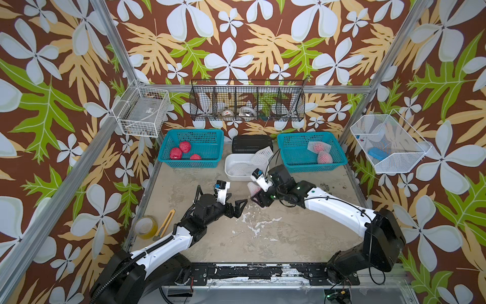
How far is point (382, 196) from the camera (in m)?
0.889
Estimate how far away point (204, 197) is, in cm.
64.8
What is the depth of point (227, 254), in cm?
81.7
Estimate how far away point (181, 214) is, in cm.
92.5
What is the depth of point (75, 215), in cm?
60.1
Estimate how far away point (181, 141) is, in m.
1.203
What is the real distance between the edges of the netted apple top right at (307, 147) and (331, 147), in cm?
13.7
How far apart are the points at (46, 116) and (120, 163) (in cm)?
35.1
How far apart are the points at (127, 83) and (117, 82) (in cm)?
9.2
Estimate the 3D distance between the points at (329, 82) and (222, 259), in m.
0.990
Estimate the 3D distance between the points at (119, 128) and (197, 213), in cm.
51.2
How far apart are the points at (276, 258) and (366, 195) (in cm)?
61.6
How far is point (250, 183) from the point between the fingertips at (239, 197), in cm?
8.1
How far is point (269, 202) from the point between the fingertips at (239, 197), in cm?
14.4
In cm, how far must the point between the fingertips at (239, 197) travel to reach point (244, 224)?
16.8
